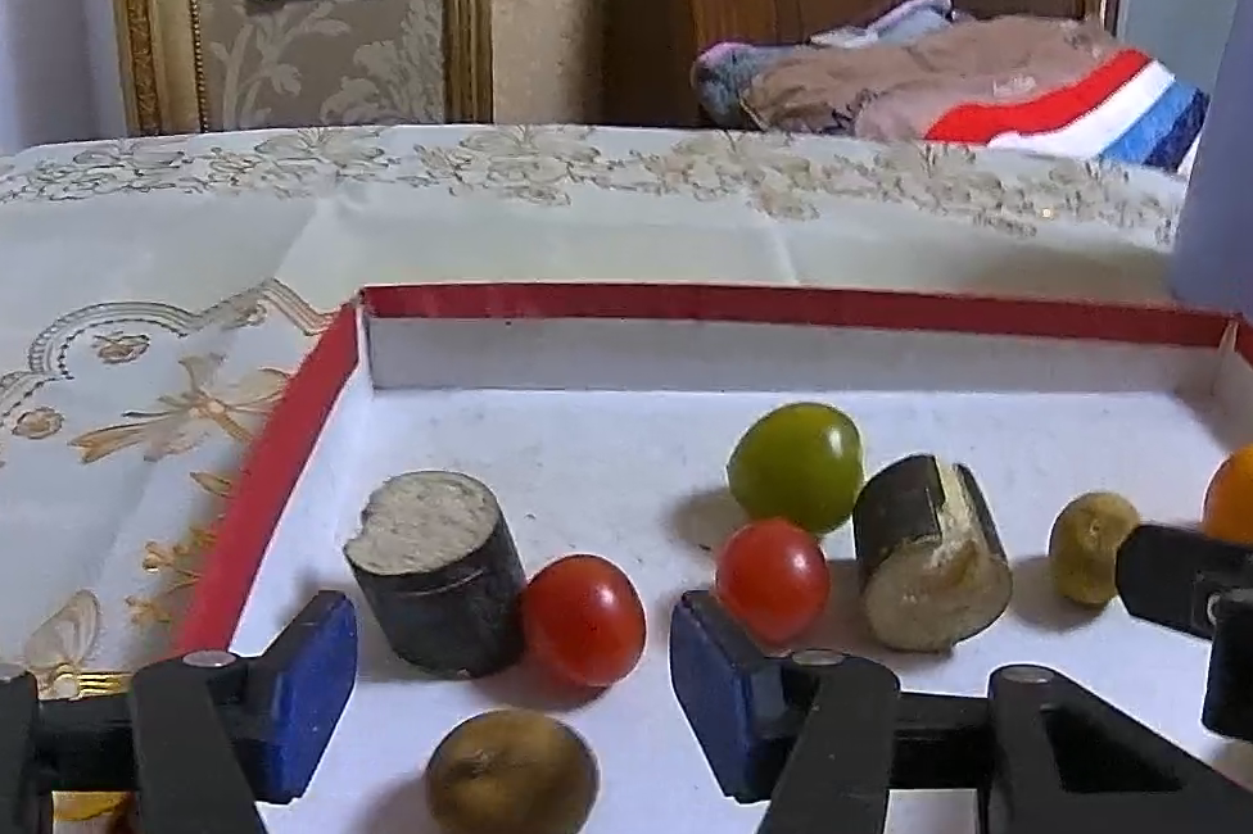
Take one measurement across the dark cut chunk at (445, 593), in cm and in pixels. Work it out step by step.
Real size ≈ 4.7 cm
Opposite edges: (400, 474), (478, 678)
Size in pixels = √((478 − 400)² + (678 − 474)²) = 218 px
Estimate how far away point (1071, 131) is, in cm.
113.3
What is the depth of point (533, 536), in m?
0.242
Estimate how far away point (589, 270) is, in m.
0.388
